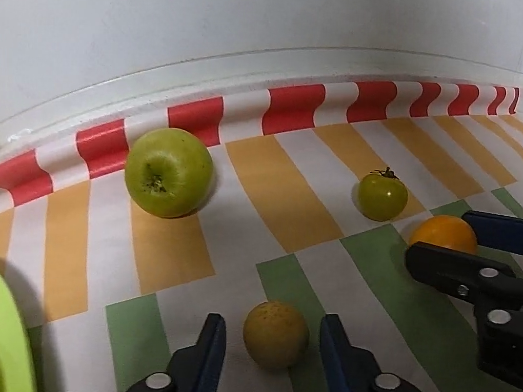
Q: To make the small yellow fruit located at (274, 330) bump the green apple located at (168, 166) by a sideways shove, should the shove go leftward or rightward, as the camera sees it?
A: leftward
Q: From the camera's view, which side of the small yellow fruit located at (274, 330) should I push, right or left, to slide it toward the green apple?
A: right
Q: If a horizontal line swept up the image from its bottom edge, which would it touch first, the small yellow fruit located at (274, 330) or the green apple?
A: the small yellow fruit
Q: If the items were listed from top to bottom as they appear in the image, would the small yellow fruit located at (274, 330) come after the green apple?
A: yes
